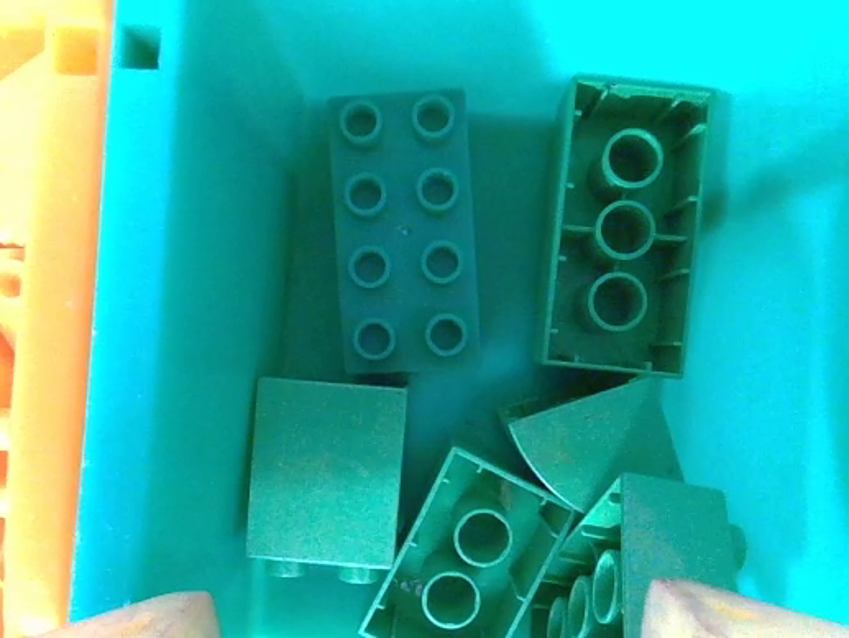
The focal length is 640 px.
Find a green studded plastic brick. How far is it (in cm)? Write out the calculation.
Location: (398, 234)
Edges: (396, 93), (412, 372)
Apparent size = √((412 − 396)² + (372 − 93)²) = 279 px
Actual size ≈ 6.4 cm
Depth = focal length × actual size ÷ apparent size = 640 × 6.4 ÷ 279 = 14.7 cm
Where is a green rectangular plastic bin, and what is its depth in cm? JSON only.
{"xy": [168, 300], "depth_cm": 9.2}
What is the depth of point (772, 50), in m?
0.111
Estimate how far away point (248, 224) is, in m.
0.127
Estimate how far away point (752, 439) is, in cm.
13.2
